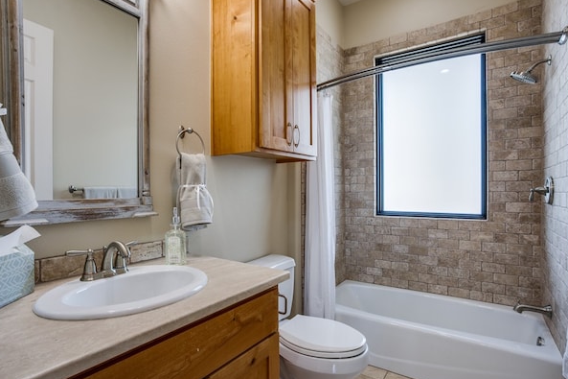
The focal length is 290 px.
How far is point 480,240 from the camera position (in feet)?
7.42

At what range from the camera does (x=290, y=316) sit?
212 centimetres

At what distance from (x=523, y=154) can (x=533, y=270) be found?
83 cm

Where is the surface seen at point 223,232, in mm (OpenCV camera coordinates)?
(-343, 245, 1643)

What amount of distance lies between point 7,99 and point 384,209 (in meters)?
2.61

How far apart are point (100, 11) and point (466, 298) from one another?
291 centimetres

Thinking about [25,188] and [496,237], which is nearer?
[25,188]

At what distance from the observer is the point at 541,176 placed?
2041mm

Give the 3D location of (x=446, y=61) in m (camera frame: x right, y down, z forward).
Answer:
(1.38, -1.08, 2.49)

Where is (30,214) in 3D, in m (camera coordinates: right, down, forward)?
(-0.81, 0.08, 0.92)

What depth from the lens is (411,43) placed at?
8.38 feet

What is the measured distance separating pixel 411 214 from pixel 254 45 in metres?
1.97

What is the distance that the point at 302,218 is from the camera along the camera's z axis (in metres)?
2.19

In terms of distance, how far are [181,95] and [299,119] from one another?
0.66 metres

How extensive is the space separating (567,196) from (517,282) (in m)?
0.95

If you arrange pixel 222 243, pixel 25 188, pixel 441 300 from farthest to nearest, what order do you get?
pixel 441 300 > pixel 222 243 > pixel 25 188

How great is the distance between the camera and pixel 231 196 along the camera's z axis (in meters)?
1.69

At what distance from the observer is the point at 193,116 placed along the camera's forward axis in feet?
4.80

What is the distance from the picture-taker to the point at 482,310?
2.17m

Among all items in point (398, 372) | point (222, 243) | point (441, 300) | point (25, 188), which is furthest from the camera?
point (441, 300)

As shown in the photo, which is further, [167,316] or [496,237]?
[496,237]

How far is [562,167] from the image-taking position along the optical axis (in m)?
1.57

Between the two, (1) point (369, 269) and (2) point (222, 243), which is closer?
(2) point (222, 243)
